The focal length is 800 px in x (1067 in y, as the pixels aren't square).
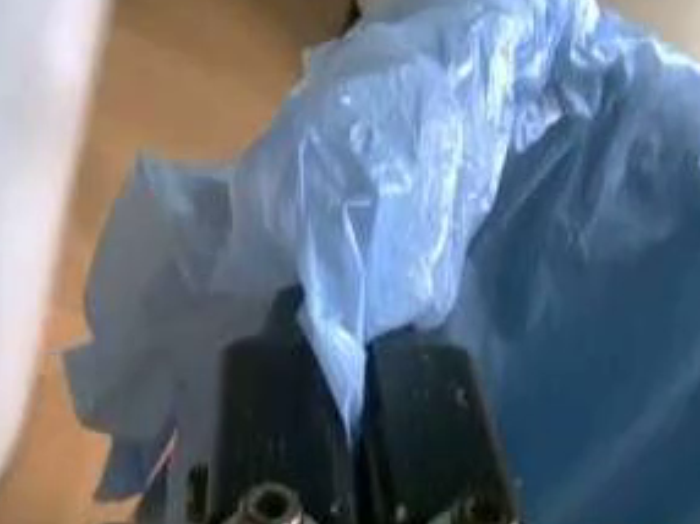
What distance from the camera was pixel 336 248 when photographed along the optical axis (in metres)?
0.119

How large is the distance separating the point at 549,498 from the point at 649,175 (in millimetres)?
77

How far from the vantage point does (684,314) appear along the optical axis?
0.738 ft

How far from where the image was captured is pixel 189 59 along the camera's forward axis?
2.550 ft

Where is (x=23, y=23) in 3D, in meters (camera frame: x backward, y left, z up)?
(-0.268, 0.113, 0.062)

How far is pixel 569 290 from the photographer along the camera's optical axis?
0.223m

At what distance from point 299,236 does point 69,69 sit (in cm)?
23.1

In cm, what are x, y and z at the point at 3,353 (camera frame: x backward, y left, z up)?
(-37.3, 17.0, -3.3)

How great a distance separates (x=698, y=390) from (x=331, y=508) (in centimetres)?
16.7

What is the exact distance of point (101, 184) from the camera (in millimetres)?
634

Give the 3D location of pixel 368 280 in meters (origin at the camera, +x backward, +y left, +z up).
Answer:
(-0.124, -0.002, -0.002)

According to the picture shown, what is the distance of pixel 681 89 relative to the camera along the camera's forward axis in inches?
8.18

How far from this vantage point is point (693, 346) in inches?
8.92

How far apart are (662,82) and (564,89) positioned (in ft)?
0.089

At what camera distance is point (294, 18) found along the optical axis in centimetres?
90.3

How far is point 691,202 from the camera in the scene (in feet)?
0.707

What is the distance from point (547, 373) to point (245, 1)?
2.327 ft
